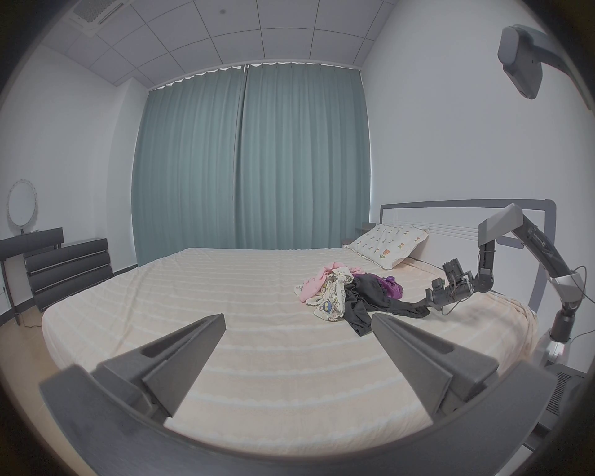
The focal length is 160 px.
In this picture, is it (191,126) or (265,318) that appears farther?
(191,126)

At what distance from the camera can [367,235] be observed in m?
1.488

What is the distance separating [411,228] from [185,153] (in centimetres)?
258.1

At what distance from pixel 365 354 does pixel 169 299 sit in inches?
28.85

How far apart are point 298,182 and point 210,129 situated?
1.336m

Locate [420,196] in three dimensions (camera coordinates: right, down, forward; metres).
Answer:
(0.937, -0.315, 1.016)

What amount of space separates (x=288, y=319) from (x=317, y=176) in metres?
1.663

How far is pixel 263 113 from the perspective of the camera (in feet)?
5.431

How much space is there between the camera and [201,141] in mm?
1659

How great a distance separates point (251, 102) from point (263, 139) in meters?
0.578

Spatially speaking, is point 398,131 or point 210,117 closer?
point 398,131

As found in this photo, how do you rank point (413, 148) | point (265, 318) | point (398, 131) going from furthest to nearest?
point (398, 131) → point (413, 148) → point (265, 318)

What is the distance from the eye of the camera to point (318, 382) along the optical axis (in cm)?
26.6

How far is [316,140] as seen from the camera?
68.47 inches

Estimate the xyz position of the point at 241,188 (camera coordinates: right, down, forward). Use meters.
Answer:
(-0.646, -0.582, 1.781)

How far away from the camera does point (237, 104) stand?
63.22 inches

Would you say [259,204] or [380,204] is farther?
[259,204]

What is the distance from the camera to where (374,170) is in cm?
171.3

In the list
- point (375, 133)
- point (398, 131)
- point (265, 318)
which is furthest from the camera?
point (375, 133)

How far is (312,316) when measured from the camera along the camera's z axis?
511 millimetres

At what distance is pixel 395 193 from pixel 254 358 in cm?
160.8

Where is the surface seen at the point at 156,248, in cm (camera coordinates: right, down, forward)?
(-200.1, 14.6, 184.3)

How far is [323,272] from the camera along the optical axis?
0.631 metres
